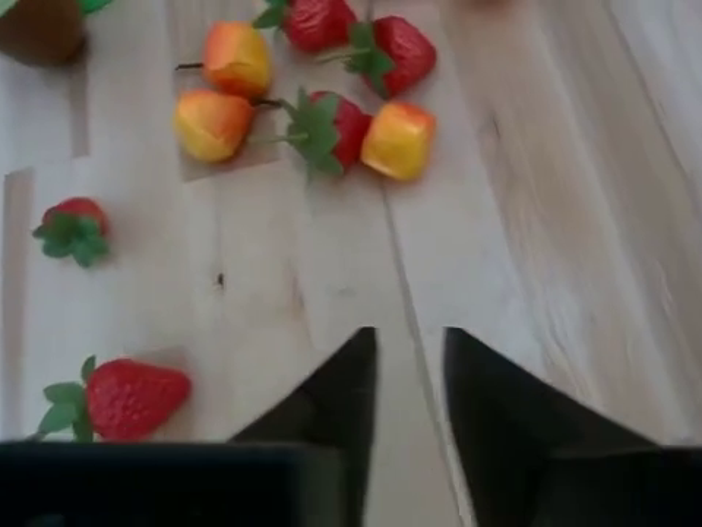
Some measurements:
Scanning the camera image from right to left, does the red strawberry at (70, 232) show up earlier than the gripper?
No.
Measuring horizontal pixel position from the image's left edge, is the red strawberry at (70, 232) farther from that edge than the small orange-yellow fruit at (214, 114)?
No.
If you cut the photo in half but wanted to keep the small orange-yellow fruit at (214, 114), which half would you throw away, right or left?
Right.
